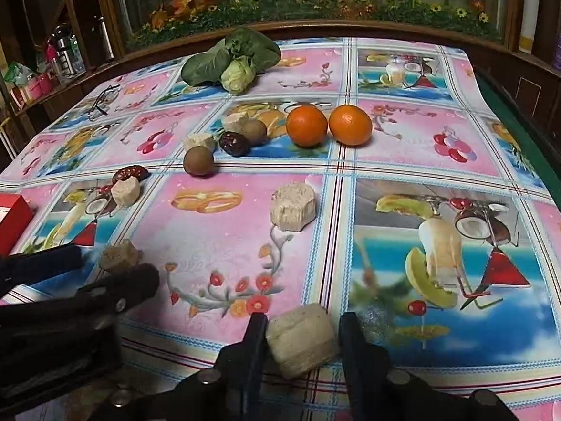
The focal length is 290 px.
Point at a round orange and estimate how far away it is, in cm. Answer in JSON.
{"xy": [306, 121], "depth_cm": 19.9}
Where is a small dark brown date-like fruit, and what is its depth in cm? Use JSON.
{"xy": [234, 143], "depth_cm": 20.6}
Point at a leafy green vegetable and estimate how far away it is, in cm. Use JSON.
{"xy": [208, 66], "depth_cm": 30.6}
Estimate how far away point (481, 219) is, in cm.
15.8
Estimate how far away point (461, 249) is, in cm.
14.6
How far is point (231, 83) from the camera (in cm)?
29.0
